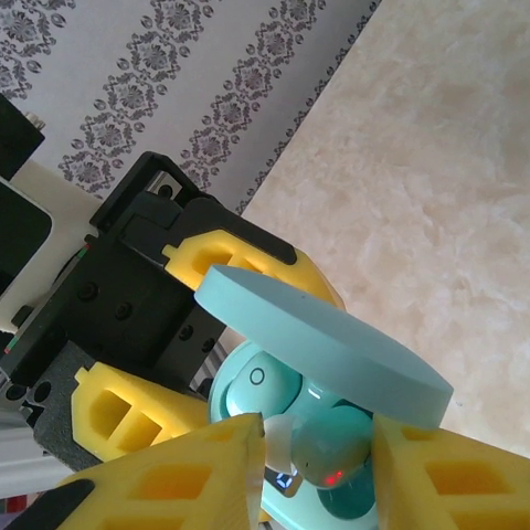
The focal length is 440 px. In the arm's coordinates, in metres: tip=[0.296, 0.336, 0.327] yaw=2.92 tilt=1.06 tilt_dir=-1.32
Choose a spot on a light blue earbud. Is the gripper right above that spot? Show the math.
Light blue earbud: pixel (331, 444)
Where the gripper would land: (325, 434)
Offset right in the image ≈ 0.001 m
Offset up in the image ≈ -0.002 m
Image right, in the arm's axes = (cos(yaw), sin(yaw)) = (cos(2.92), sin(2.92)) = (-0.976, 0.220)
Image up, in the arm's axes = (-sin(yaw), cos(yaw)) = (-0.220, -0.976)
Move = offset right * image right + offset up * image up = 0.001 * (-0.976, 0.220) + (-0.002) * (-0.220, -0.976) = (-0.001, 0.002) m
New position = tip + move = (0.296, 0.336) + (-0.001, 0.002) = (0.295, 0.338) m
Length of the move = sqrt((-0.001)^2 + 0.002^2) = 0.002 m
Lined up (within 0.02 m)? 0.002 < 0.02, so yes
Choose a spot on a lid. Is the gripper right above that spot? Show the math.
Lid: pixel (339, 352)
Where the gripper would land: (325, 434)
Offset right in the image ≈ 0.014 m
Offset up in the image ≈ 0.013 m
Image right, in the arm's axes = (cos(yaw), sin(yaw)) = (cos(2.92), sin(2.92)) = (-0.976, 0.220)
Image up, in the arm's axes = (-sin(yaw), cos(yaw)) = (-0.220, -0.976)
Move = offset right * image right + offset up * image up = 0.014 * (-0.976, 0.220) + 0.013 * (-0.220, -0.976) = (-0.017, -0.010) m
New position = tip + move = (0.296, 0.336) + (-0.017, -0.010) = (0.279, 0.326) m
Length of the move = sqrt((-0.017)^2 + (-0.010)^2) = 0.01972 m
Lined up (within 0.02 m)? 0.01972 < 0.02, so yes
